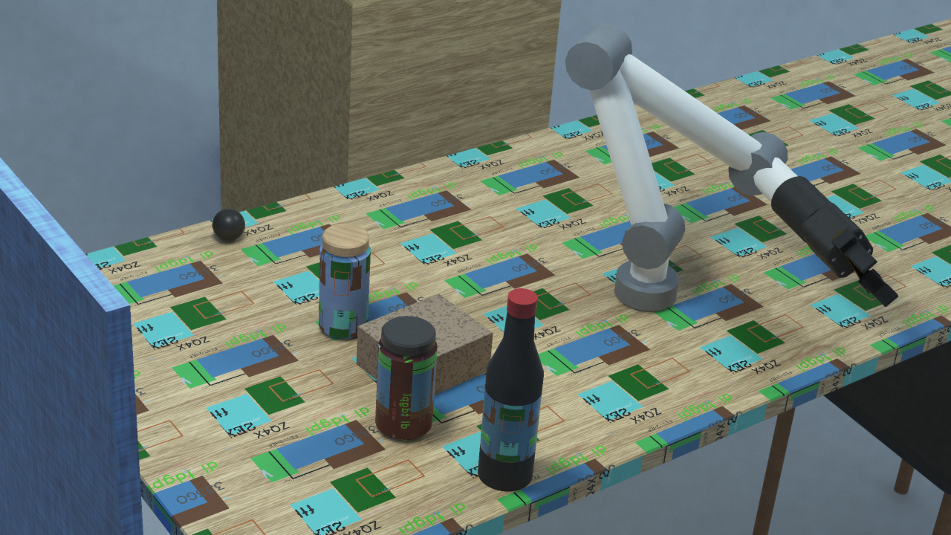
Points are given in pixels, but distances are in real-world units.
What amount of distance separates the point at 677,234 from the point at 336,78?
1233mm

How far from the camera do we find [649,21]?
516.3cm

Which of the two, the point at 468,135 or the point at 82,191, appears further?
the point at 82,191

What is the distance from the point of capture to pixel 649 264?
6.542ft

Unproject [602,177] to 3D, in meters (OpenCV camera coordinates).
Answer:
(0.184, -0.131, 2.320)

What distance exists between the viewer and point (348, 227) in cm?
189.8

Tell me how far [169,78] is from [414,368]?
3.045m

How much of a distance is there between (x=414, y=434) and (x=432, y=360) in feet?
0.313

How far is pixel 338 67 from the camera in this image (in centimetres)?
305.3

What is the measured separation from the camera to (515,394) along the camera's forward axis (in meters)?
1.646

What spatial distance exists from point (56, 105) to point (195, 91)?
1.261ft

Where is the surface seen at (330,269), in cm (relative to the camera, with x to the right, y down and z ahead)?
(-17.0, 0.2, 187.8)

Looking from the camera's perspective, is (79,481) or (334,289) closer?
(79,481)

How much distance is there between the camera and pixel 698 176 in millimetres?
2342

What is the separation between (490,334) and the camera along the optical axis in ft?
6.126

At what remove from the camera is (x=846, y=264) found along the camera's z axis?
195.5cm

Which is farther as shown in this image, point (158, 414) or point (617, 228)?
point (617, 228)
